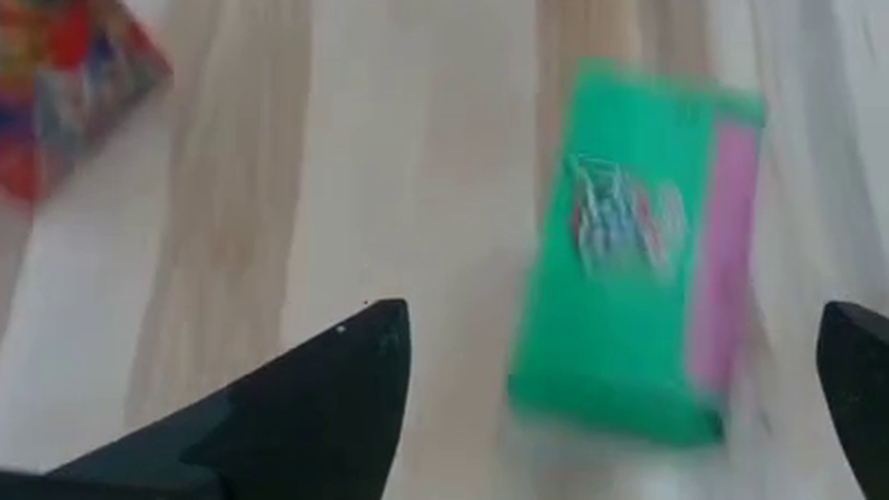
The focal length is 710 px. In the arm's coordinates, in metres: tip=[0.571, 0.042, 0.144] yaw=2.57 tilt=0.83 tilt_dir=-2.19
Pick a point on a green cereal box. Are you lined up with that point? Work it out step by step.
Green cereal box: pixel (637, 252)
Spot straight below the gripper: (596, 378)
Error right in the picture ≈ 0.009 m
Error up in the picture ≈ 0.026 m
Picture right, in the arm's axes = (cos(yaw), sin(yaw)) = (cos(2.57), sin(2.57)) = (-0.841, 0.541)
Picture up, in the arm's axes = (-sin(yaw), cos(yaw)) = (-0.541, -0.841)
Move = error right × picture right + error up × picture up = 0.009 × (-0.841, 0.541) + 0.026 × (-0.541, -0.841) = (-0.022, -0.017) m
New position = tip + move = (0.571, 0.042) + (-0.022, -0.017) = (0.549, 0.025) m
Distance to move = √((-0.022)² + (-0.017)²) = 0.028 m
Lined up (within 0.02 m)? 0.028 ≥ 0.02, so no
